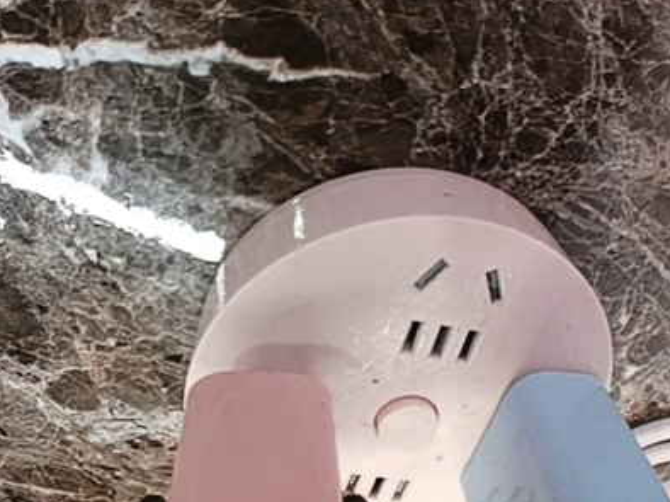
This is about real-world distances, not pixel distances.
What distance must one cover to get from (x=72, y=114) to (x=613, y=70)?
12.8 cm

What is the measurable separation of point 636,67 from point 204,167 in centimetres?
10.6

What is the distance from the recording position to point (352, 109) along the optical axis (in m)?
0.13

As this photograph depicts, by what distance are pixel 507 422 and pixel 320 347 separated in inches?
1.72

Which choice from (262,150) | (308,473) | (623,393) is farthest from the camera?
(623,393)

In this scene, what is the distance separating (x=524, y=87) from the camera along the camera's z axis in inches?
4.94

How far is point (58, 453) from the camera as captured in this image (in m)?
0.17

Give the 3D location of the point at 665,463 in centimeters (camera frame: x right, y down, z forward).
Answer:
(12.5, 7.9, 18.6)

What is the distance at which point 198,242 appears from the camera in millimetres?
138

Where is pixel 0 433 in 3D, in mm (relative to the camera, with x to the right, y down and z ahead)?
(-108, 62, 164)

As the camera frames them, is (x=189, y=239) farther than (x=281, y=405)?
Yes

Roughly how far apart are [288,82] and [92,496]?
0.498 feet

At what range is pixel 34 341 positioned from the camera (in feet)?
0.49

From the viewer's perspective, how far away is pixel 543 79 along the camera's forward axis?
0.12 metres

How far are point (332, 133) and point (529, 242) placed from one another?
0.161ft

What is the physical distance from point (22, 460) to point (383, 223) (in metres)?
0.15

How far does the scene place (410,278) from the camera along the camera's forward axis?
0.365ft

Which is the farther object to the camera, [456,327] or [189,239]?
[189,239]

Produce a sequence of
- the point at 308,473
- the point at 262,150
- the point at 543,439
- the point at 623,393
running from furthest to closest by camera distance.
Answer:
1. the point at 623,393
2. the point at 262,150
3. the point at 543,439
4. the point at 308,473

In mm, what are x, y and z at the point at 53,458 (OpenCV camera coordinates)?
(-91, 70, 169)

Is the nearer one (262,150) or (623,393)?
(262,150)

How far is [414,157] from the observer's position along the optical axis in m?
0.13

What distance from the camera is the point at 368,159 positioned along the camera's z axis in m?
0.13
